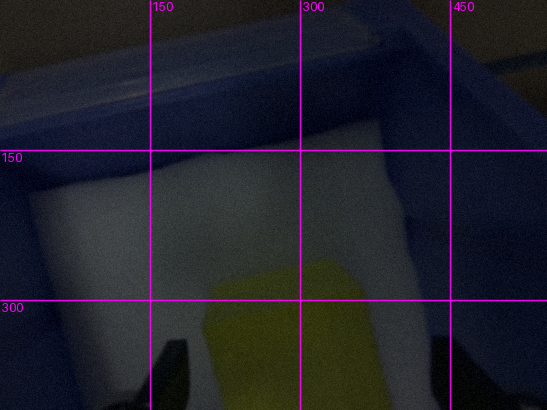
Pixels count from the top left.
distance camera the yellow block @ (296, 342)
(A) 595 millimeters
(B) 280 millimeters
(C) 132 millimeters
C
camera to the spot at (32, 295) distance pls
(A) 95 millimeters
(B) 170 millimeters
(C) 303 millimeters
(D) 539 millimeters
B
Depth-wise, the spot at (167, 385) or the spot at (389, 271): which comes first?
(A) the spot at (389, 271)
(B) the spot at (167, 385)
B
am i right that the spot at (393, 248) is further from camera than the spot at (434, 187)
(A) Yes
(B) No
A
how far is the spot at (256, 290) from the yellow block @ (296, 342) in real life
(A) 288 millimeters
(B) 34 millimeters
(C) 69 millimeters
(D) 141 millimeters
B
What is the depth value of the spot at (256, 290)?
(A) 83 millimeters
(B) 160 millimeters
B
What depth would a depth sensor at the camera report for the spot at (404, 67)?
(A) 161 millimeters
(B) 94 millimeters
A
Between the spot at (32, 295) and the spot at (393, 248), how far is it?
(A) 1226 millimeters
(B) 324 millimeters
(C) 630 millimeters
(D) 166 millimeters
D
